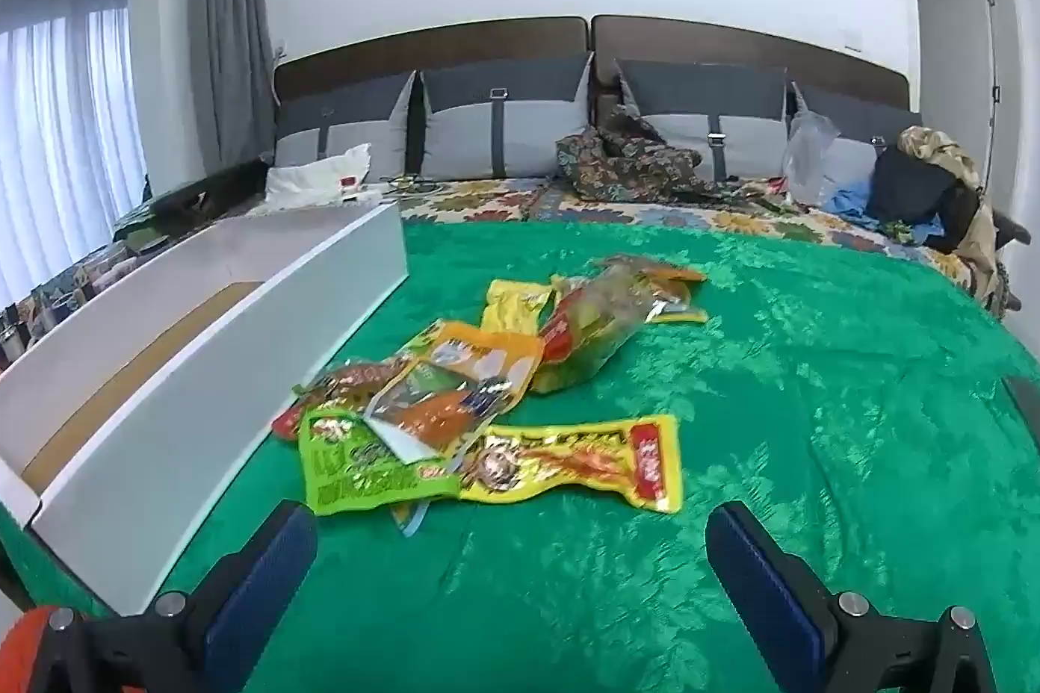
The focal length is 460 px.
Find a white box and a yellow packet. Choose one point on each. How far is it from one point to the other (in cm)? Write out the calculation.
White box: at (119, 429), depth ≈ 17.6 cm
Yellow packet: at (633, 456), depth ≈ 26.3 cm
Difference across the image ≈ 28.0 cm
Depth difference = 26.3 - 17.6 = 8.7 cm
Straight-line distance = √(difference across the image² + depth difference²) = √(28.0² + 8.7²) = 29.3 cm
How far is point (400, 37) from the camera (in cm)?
126.6
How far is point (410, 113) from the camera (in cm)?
135.0
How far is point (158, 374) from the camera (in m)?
0.21
